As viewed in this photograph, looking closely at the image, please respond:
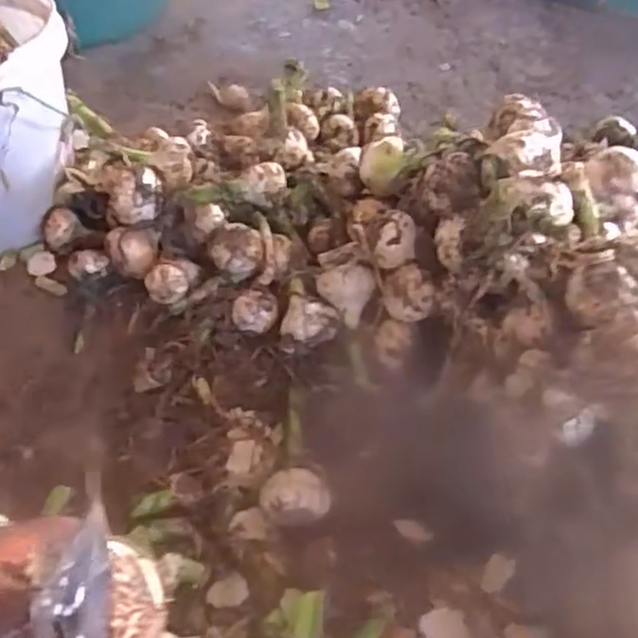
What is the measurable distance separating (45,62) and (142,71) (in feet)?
1.425

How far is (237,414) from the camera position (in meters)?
0.662

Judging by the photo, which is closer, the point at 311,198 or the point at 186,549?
the point at 186,549

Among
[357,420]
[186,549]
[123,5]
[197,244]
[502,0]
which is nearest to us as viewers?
[186,549]

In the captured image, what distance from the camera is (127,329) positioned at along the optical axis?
74.5 cm

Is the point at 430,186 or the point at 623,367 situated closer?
the point at 623,367

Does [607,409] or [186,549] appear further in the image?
[186,549]

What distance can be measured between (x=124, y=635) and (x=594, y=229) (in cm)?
48.0

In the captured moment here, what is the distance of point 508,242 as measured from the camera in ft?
1.783

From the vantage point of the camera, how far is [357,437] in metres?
0.660

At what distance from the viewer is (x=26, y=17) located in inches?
30.32

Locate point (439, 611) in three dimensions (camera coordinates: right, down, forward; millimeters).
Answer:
(86, 207, 549)

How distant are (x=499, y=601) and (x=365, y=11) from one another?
3.341 ft

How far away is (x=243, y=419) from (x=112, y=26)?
0.760 metres

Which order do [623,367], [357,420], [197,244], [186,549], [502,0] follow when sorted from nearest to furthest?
[623,367]
[186,549]
[357,420]
[197,244]
[502,0]

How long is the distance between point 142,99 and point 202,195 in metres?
0.374

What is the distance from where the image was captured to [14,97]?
2.158 ft

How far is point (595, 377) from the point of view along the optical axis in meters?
0.483

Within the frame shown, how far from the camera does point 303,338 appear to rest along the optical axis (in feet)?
2.280

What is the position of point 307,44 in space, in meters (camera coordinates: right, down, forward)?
(-0.020, -0.463, 1.154)

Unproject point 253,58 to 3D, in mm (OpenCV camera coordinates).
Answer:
(-106, -418, 1099)

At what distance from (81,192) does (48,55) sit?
151 millimetres

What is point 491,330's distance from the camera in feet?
1.965
